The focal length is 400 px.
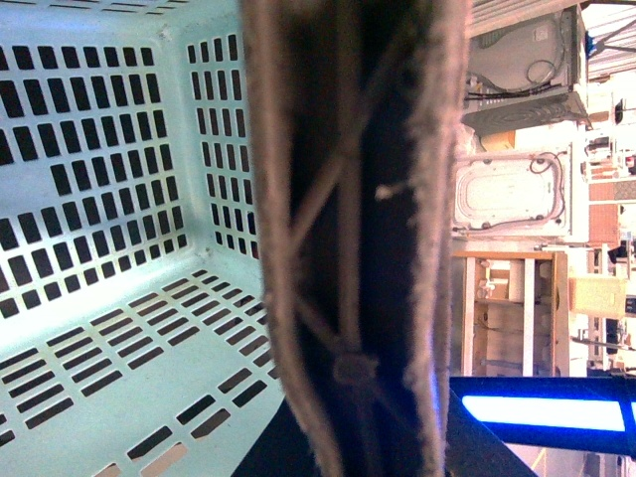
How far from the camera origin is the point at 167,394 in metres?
0.252

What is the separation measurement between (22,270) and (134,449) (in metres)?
0.153

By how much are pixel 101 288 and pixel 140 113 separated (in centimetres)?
14.3

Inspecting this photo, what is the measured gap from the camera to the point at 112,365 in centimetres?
27.2

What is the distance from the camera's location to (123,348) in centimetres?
28.7

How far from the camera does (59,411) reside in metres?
0.239

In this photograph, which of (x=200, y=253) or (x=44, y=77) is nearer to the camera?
(x=44, y=77)

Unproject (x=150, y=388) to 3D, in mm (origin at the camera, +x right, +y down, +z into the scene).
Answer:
(-108, 94, 256)

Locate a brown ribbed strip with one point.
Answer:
[348, 239]

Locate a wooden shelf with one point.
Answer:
[507,301]

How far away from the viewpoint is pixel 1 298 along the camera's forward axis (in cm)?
27.1

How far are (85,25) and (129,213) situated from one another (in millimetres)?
134

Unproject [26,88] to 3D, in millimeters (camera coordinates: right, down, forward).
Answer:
(-184, -97, 248)

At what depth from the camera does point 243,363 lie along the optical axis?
0.274m

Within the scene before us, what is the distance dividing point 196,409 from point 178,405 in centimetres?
1.2

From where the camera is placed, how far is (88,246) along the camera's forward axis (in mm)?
304

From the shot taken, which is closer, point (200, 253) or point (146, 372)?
point (146, 372)

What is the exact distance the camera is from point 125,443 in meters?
0.223

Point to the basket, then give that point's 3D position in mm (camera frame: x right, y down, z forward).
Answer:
(100, 329), at (-167, 67, 304)
